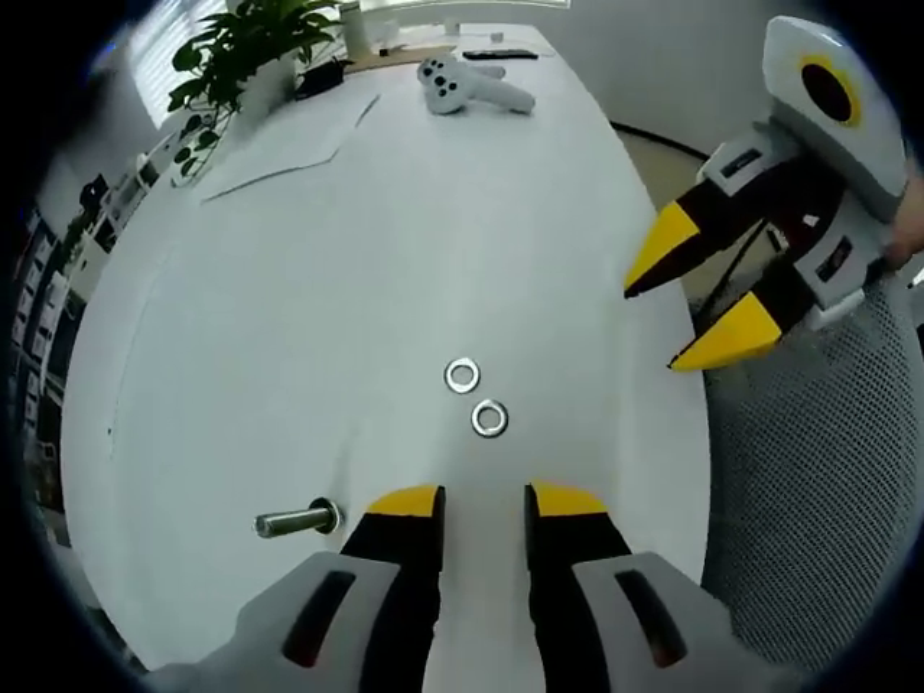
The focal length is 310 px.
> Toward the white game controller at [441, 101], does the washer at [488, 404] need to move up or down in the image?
up
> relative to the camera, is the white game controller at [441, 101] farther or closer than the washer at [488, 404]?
farther
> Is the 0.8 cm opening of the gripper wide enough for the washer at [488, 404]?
No
